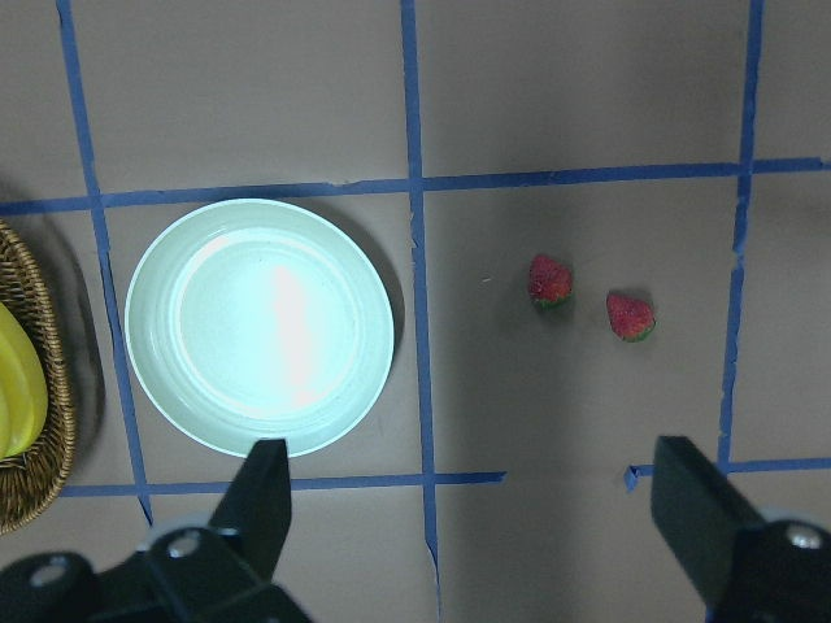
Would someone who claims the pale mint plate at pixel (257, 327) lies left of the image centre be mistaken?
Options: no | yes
no
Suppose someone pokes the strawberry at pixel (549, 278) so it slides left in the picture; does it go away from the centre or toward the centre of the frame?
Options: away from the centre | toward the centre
toward the centre
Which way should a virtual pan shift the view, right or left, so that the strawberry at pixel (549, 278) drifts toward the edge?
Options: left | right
left
